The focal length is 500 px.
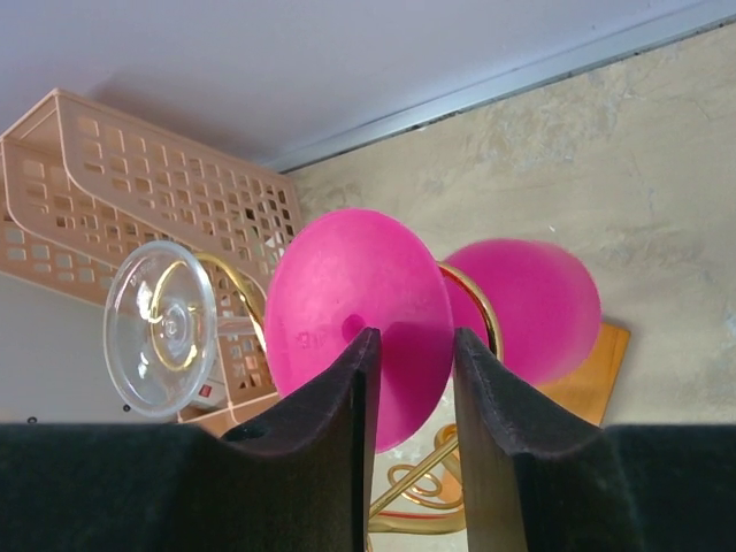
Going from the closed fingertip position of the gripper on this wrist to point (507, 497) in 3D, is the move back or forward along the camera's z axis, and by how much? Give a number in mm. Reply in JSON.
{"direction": "back", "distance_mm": 93}

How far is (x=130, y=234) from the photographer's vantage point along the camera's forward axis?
52.1 centimetres

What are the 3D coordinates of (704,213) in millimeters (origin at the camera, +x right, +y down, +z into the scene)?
(286, -53, 395)

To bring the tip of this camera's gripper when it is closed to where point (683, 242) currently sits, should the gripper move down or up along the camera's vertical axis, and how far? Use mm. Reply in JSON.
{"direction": "up", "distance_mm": 47}

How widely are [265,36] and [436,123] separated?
20.4 cm

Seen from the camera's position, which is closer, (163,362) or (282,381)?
(282,381)

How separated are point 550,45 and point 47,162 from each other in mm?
475

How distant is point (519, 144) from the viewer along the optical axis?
1.604 feet

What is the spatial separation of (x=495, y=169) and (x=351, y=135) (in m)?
0.185

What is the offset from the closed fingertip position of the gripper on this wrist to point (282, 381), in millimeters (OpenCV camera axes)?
(-42, 17, 18)

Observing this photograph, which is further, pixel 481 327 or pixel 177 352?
pixel 177 352

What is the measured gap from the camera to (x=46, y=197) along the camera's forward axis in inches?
18.15

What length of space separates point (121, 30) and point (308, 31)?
13.8 centimetres

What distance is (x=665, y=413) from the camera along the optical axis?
396 mm

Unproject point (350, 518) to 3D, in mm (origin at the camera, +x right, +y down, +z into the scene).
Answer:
(-3, 40, 82)

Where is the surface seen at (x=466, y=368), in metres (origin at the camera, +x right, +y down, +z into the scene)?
(0.022, 0.020, 0.109)

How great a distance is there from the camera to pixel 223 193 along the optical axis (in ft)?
1.727

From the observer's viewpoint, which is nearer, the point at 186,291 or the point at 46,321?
the point at 186,291

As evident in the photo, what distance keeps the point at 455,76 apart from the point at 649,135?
199 millimetres

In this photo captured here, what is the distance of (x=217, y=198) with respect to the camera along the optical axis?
518 mm

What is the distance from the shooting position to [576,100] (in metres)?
0.463

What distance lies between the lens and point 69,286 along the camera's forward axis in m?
0.534

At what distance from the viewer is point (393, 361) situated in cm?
14.4

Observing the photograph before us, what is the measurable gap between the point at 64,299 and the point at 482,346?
565mm

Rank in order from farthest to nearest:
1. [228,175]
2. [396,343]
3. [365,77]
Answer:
1. [228,175]
2. [365,77]
3. [396,343]

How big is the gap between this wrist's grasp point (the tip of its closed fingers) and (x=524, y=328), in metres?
0.082

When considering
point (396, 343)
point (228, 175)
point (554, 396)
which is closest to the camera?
point (396, 343)
